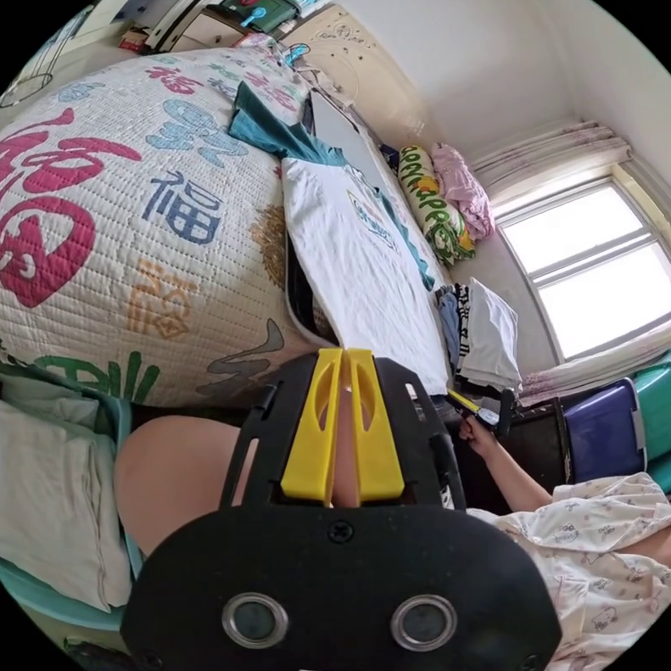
distance from camera to pixel (x=209, y=299) in meters? roughly 0.277 m
distance from camera to pixel (x=220, y=157) in meters? roughly 0.355 m
distance from camera to pixel (x=448, y=156) in meters? roughly 2.025 m
distance from camera to pixel (x=526, y=371) in meters? roughly 1.707 m
distance from camera to pixel (x=410, y=297) in meters? roughly 0.785 m
distance from camera to pixel (x=301, y=225) in meters? roughly 0.434 m
Quick sanity check: pixel (x=228, y=380) more than 0.54 m out from the camera? no
